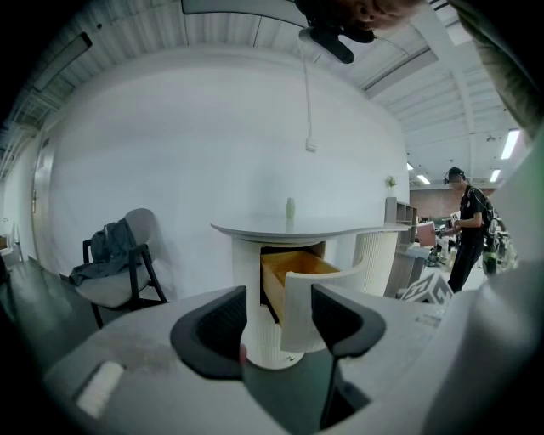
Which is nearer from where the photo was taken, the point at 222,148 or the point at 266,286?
the point at 266,286

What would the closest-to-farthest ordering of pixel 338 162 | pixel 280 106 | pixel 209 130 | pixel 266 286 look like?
1. pixel 266 286
2. pixel 209 130
3. pixel 280 106
4. pixel 338 162

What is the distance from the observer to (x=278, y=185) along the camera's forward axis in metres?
0.881

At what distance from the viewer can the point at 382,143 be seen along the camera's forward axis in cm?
121.1

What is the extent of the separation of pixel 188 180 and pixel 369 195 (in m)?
1.615

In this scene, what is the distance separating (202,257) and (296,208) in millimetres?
744

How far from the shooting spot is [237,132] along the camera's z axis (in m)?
0.765

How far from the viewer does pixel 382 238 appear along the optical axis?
0.651 meters

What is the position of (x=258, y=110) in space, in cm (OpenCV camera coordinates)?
(-12.4, -82.7, 78.5)

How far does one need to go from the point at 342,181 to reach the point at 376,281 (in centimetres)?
85.4

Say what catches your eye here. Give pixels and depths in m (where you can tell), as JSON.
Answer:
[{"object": "small pale bottle", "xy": [289, 207], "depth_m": 0.784}, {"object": "dark-framed chair", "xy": [110, 293]}]

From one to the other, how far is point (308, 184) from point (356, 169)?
606 millimetres

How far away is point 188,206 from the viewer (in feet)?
2.389

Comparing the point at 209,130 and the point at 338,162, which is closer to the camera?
the point at 209,130

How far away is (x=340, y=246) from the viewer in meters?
1.134

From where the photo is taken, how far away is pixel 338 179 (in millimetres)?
1027

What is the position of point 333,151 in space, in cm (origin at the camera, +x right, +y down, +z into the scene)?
(51.3, -61.0, 99.3)

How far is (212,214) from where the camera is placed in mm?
775
